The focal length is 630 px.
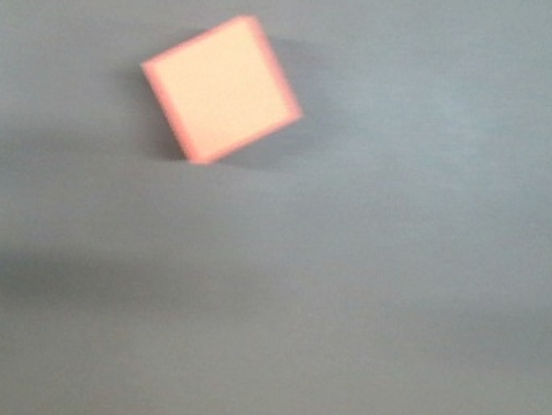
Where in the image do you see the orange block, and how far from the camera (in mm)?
(221, 88), 329 mm

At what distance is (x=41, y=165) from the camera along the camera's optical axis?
38.5 centimetres

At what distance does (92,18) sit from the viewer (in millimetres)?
378

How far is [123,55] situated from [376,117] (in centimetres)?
16.5

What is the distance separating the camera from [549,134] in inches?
16.53

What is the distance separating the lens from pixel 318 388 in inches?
16.67

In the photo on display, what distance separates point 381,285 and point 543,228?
116 mm

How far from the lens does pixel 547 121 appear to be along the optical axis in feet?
1.374

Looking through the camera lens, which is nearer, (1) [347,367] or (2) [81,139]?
(2) [81,139]

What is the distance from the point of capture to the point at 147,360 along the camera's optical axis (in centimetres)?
40.8

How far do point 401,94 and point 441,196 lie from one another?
72 millimetres

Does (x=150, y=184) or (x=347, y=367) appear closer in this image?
(x=150, y=184)

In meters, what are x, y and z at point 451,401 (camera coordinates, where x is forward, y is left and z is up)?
(0.435, -0.120, -0.134)

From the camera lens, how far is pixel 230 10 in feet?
1.271

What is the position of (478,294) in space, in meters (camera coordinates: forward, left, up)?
(0.428, -0.137, -0.059)

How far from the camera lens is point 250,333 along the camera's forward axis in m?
0.413

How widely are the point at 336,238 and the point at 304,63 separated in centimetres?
11.4
